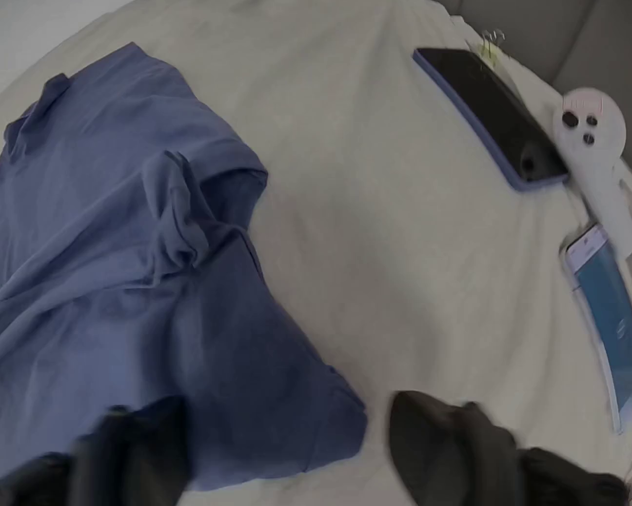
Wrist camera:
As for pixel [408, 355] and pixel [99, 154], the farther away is pixel [99, 154].
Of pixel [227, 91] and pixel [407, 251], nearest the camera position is pixel [407, 251].
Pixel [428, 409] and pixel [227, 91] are 23.6 cm apart.
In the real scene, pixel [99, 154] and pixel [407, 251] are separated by 21.9 cm, point to point.
